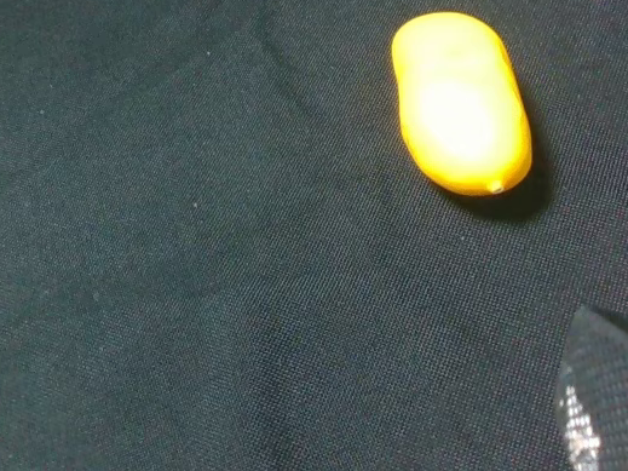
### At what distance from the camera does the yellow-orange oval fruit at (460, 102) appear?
About 364 millimetres from the camera.

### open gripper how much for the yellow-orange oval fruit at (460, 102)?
Around 59 millimetres, I'd say.

